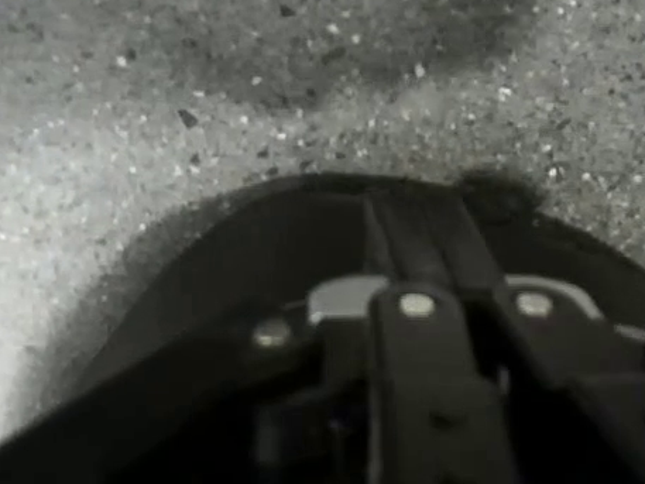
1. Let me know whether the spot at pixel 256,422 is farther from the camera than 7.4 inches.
no
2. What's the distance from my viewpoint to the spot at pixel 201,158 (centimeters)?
~23.3 centimeters
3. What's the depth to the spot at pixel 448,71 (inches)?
~8.8 inches
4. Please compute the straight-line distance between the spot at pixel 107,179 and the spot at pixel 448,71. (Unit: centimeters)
~8.0 centimeters
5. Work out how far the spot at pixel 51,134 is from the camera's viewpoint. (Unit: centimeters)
~22.5 centimeters
